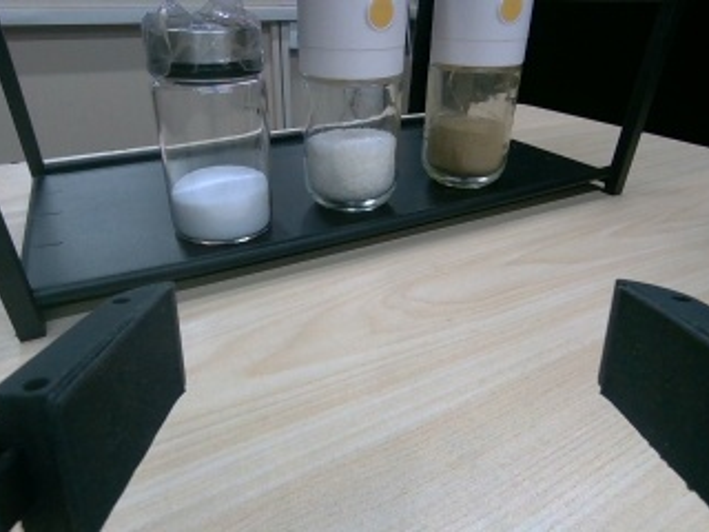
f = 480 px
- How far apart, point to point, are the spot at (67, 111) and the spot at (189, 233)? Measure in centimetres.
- About 142.7 cm, straight-line.
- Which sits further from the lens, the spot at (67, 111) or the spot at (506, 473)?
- the spot at (67, 111)
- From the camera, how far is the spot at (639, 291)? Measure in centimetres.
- 8.6 cm from the camera.
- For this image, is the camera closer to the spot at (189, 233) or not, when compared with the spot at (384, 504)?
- No
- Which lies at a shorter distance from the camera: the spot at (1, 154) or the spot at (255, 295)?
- It's the spot at (255, 295).
